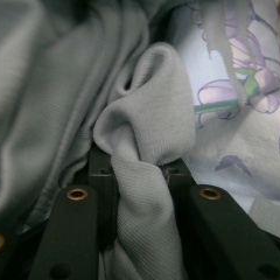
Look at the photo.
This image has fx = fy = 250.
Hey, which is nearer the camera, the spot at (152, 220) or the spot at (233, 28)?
The spot at (152, 220).
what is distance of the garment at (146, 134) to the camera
0.082 m.
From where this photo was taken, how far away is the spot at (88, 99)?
0.087 m.
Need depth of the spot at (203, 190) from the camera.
0.077 m.
